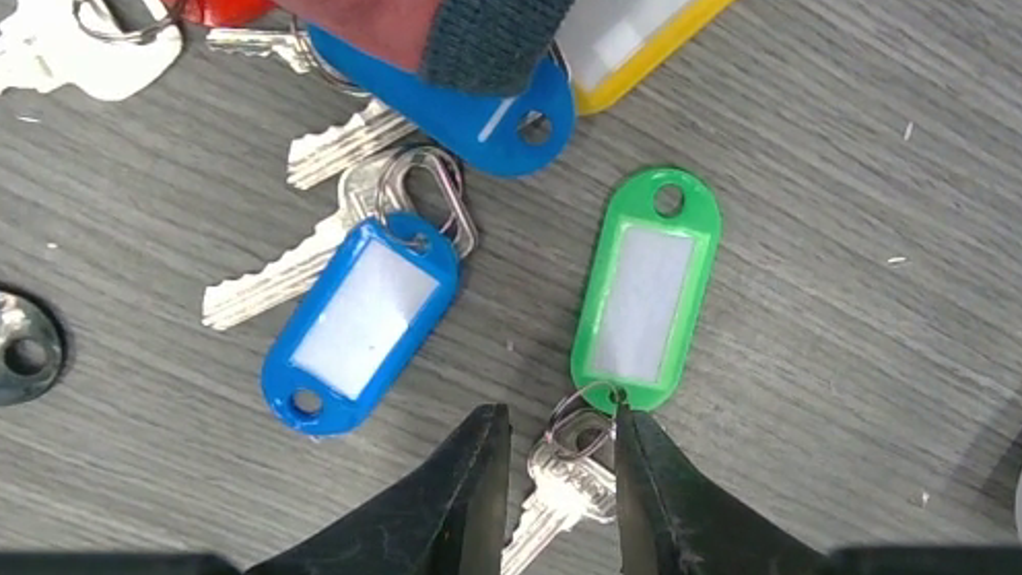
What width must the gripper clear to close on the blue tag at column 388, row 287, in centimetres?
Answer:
2.2
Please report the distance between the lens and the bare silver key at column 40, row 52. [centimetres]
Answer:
13.4
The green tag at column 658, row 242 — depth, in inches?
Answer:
5.9
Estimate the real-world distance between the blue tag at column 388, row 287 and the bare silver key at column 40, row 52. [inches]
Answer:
2.7
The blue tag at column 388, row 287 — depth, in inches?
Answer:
5.8
